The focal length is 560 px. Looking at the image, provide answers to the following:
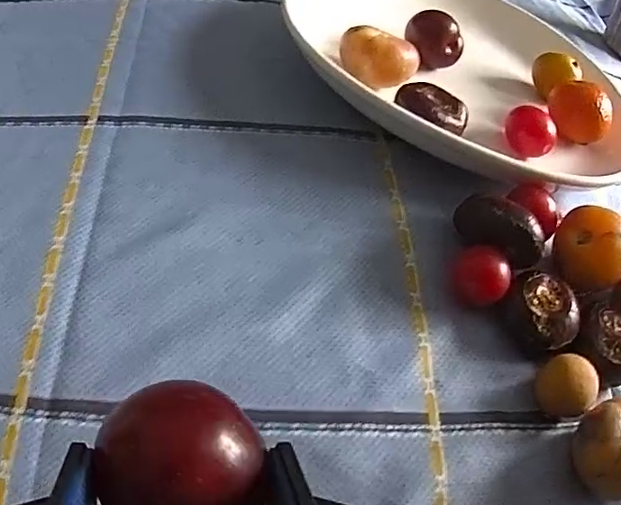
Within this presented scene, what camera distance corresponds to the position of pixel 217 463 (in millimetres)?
102

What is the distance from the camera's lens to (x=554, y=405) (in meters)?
0.21

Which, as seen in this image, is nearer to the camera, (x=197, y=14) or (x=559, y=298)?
(x=559, y=298)

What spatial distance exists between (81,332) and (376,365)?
0.12 m

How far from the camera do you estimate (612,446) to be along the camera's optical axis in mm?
187

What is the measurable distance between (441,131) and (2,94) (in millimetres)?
242

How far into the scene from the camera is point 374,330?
22.8cm

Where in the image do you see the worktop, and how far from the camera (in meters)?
[97,180], 0.250 meters

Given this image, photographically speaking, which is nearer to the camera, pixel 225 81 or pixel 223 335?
pixel 223 335

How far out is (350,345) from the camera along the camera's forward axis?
22.1cm

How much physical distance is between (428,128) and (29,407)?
0.21 m

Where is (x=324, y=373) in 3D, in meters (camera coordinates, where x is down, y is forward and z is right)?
(0.046, 0.211, 0.006)

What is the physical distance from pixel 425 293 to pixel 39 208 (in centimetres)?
18.0

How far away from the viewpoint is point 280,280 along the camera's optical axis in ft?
0.77

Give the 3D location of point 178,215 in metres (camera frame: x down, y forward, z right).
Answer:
(-0.017, 0.246, -0.059)

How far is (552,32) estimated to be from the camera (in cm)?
40.9

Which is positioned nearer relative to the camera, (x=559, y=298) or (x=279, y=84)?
(x=559, y=298)

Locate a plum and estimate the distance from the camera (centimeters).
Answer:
(183, 464), 9.9 centimeters

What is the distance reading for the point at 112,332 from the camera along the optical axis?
0.20 metres
